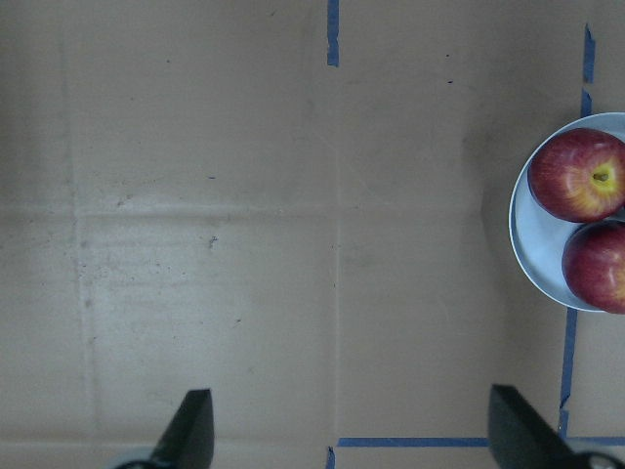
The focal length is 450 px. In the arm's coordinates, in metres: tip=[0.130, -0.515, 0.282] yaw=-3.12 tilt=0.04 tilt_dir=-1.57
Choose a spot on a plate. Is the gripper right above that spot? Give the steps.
Plate: pixel (522, 244)
Spot straight below the gripper: (329, 278)
Offset right in the picture ~ 0.183 m
Offset up in the picture ~ 0.029 m
Picture right, in the arm's axes = (cos(yaw), sin(yaw)) = (cos(-3.12), sin(-3.12)) = (-1.000, -0.022)
Picture up, in the arm's axes = (-sin(yaw), cos(yaw)) = (0.022, -1.000)
Move = offset right * picture right + offset up * picture up = 0.183 * (-1.000, -0.022) + 0.029 * (0.022, -1.000) = (-0.182, -0.033) m
New position = tip + move = (0.130, -0.515) + (-0.182, -0.033) = (-0.052, -0.548) m
Length of the move = sqrt((-0.182)**2 + (-0.033)**2) = 0.185 m
Lined up (within 0.02 m)? 0.185 >= 0.02, so no
